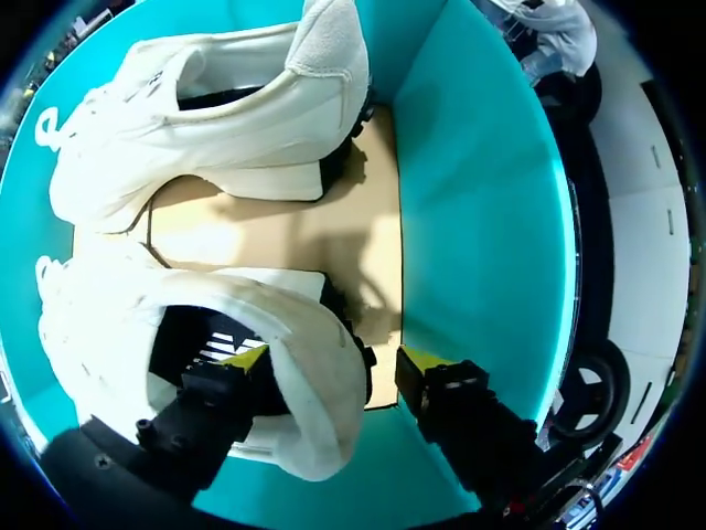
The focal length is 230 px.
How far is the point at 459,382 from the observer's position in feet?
0.20

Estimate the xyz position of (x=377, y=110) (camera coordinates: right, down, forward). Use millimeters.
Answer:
(30, -138, 176)

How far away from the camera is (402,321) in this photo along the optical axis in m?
0.18

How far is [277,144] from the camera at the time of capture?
0.10 m

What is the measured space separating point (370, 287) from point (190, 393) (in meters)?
0.14

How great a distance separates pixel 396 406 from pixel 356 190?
0.18 meters

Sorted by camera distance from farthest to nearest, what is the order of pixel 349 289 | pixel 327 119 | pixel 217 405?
1. pixel 349 289
2. pixel 327 119
3. pixel 217 405

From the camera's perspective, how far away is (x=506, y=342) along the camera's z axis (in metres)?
0.07

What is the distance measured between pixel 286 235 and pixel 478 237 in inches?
4.92

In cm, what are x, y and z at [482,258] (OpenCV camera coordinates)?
(6.0, -0.2, 8.9)

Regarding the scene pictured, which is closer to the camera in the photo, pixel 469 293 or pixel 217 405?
pixel 217 405

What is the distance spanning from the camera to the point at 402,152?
0.554 feet

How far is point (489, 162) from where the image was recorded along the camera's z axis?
7.8cm

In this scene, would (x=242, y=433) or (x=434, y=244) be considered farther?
(x=434, y=244)

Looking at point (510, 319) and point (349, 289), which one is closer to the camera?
point (510, 319)

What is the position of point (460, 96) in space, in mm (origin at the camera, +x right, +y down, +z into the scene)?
(59, -86, 86)

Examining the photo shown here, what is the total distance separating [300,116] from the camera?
86 mm

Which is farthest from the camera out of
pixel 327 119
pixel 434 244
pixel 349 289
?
pixel 349 289

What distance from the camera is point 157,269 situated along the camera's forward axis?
0.449ft

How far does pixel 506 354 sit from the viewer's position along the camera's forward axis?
6.9 cm

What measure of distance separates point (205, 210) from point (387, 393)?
208mm

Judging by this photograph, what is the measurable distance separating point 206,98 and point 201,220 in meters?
0.09

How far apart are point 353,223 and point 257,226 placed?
71mm
